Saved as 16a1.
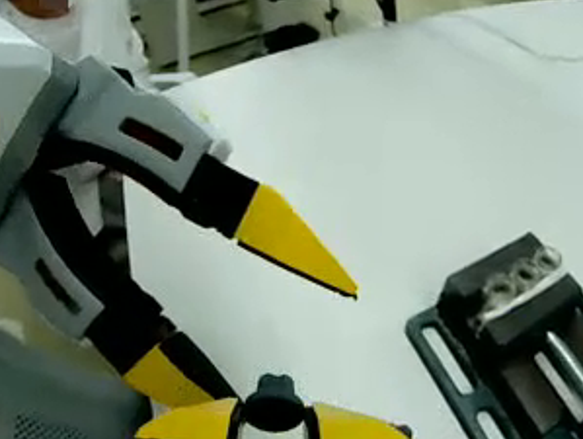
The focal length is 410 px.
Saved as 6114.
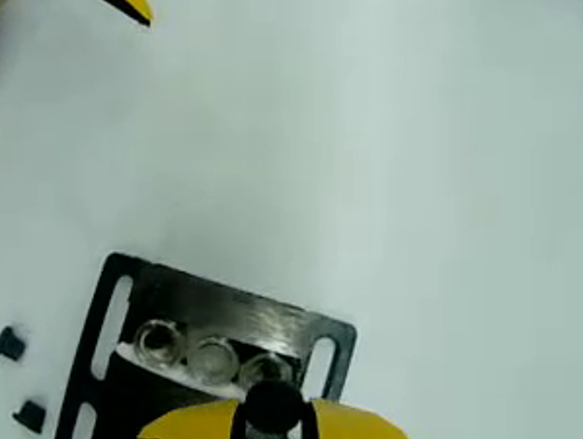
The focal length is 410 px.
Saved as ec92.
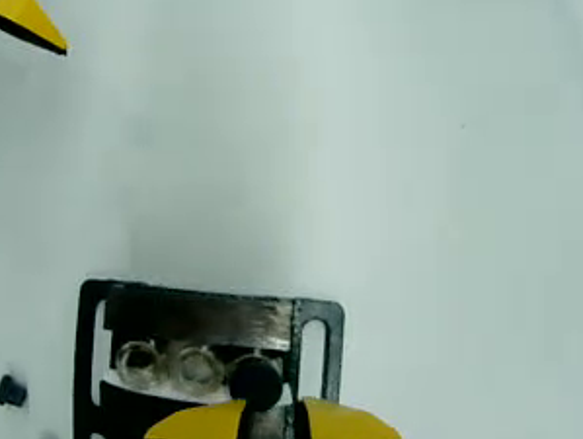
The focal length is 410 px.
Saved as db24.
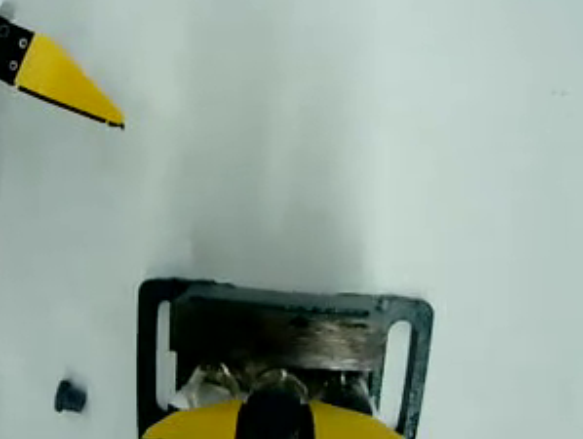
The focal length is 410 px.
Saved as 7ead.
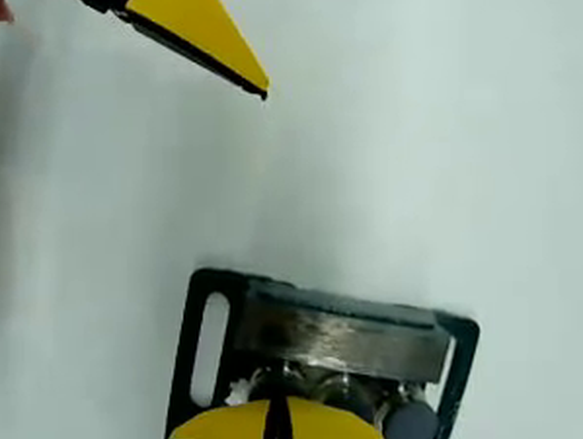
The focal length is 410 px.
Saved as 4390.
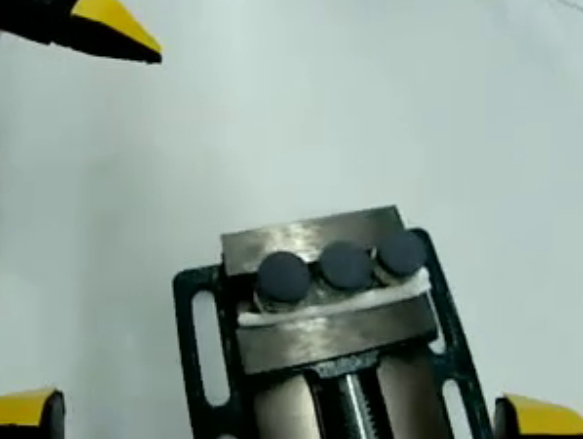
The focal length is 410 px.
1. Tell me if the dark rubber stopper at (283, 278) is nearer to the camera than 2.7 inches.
No.
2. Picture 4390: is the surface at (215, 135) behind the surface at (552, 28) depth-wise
No.
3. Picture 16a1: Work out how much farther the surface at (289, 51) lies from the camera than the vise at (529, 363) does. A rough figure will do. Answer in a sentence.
It's 17 inches deeper.
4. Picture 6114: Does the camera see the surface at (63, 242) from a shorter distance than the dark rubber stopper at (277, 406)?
No.
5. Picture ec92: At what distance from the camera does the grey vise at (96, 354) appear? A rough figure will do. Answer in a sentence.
It's 7 inches away.
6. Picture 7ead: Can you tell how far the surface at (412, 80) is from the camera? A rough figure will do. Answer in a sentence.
The depth is 7 inches.
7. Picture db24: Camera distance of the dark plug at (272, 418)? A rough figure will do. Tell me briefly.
Approximately 5 inches.
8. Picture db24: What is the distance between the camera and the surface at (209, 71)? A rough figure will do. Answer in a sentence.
It's about 8 inches away.
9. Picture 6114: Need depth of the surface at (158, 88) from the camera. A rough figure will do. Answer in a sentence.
The camera is 9 inches from the surface at (158, 88).
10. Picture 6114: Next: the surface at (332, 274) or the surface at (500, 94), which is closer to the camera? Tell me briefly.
The surface at (332, 274).
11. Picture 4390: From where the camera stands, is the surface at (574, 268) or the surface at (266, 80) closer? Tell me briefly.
The surface at (574, 268), by the look of it.
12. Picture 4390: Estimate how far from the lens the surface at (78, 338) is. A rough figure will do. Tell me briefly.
7 inches from the camera.
